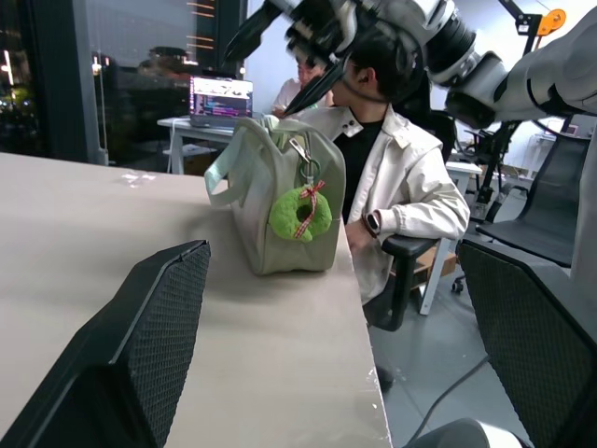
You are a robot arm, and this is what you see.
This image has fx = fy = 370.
Prompt: Camera distance of the pouch? Give it in millimeters.
Response: 377 millimetres

